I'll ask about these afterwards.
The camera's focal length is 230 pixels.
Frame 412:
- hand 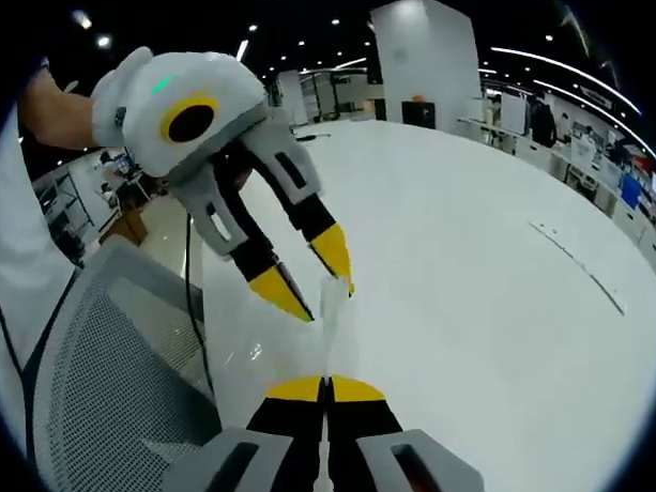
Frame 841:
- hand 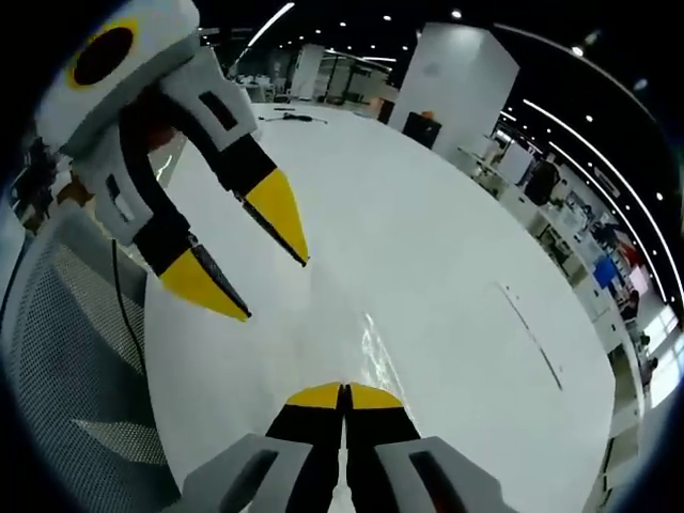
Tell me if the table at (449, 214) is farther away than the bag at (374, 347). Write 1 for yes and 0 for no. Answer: 1
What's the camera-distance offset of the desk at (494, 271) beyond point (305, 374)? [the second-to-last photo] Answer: 6.7 cm
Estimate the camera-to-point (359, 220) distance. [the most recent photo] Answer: 39.2 cm
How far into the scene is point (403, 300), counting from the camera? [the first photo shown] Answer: 23.7 cm
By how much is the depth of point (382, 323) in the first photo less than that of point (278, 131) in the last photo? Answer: 42.6 cm
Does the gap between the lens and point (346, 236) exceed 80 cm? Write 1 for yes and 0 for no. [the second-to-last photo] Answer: 0
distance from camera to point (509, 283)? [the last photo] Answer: 40.9 cm
